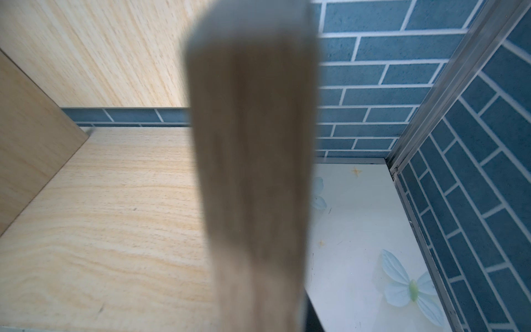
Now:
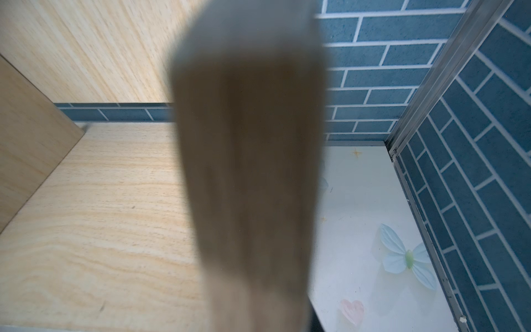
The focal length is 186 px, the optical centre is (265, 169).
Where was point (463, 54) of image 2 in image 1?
[466, 75]
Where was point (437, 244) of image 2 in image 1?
[443, 271]
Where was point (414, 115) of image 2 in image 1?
[416, 133]
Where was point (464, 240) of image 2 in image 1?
[473, 270]
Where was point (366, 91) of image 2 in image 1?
[365, 109]
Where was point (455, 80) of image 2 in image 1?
[457, 100]
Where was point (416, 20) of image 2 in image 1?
[416, 40]
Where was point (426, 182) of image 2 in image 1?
[430, 204]
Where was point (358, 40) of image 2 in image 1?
[357, 59]
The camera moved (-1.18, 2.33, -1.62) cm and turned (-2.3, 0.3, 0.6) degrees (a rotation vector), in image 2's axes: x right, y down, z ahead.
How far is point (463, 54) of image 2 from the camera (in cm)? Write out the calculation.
Match in image 1: (466, 75)
Lens distortion: small, but non-square pixels can throw off triangulation
Depth ≈ 32.7 cm
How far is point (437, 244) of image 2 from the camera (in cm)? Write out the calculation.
Match in image 1: (443, 271)
Lens distortion: small, but non-square pixels can throw off triangulation
Depth ≈ 39.4 cm
